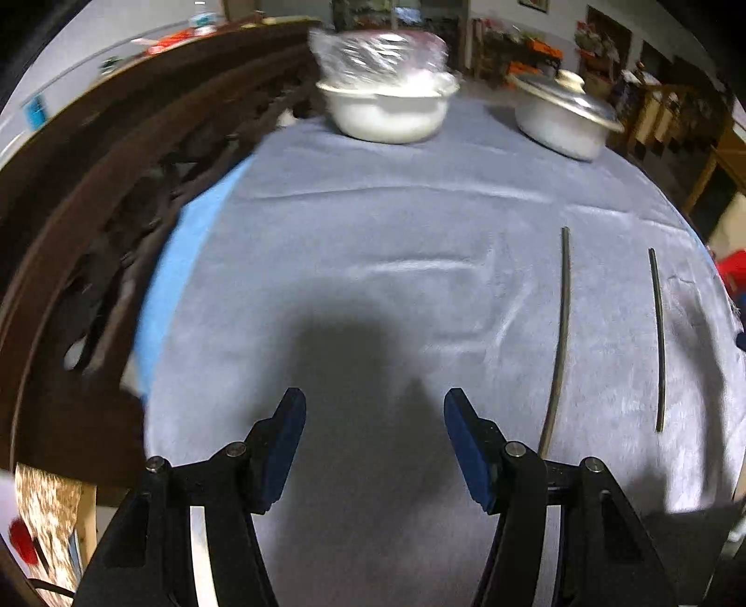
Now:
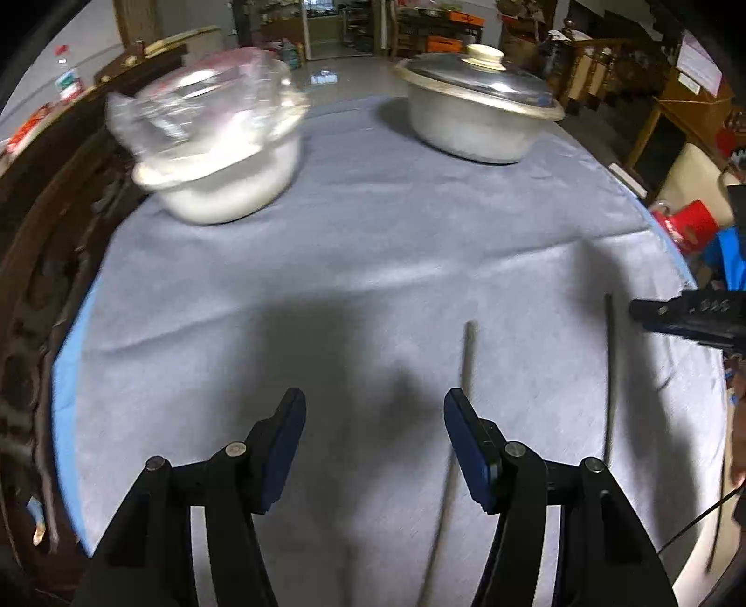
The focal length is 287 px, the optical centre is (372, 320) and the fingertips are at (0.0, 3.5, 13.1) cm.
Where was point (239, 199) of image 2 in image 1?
[407, 127]
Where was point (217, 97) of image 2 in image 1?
[409, 54]
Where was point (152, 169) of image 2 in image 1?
[350, 84]
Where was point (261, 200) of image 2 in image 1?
[420, 134]
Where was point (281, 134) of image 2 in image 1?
[446, 94]
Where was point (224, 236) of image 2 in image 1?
[388, 150]
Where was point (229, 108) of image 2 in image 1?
[417, 64]
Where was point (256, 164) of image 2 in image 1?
[426, 106]
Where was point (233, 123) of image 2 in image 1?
[420, 74]
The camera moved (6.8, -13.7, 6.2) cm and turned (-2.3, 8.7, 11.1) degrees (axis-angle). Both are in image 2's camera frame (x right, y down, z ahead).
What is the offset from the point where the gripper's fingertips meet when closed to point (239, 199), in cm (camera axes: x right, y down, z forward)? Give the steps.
Match in image 1: (407, 127)
Lens distortion: too large to triangulate
Depth by eye ~ 21.6 cm
Right of the camera ~ -11.6 cm
Down from the camera ~ -10.6 cm
Offset = (right, down, depth) - fingertips = (-11.6, -10.6, 21.6) - (0.0, 3.5, 13.1) = (-11.6, -14.1, 8.5) cm
Would closing now pinch that exact spot? no
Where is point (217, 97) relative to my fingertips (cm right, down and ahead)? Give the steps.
Match in image 1: (409, 54)
Lens distortion: too large to triangulate
Depth by eye ~ 13.8 cm
Right of the camera ~ -11.4 cm
Down from the camera ~ -16.3 cm
Offset = (right, down, depth) - fingertips = (-11.4, -16.3, 13.8) - (0.0, 3.5, 13.1) = (-11.4, -19.8, 0.7) cm
Would closing now pinch that exact spot? no
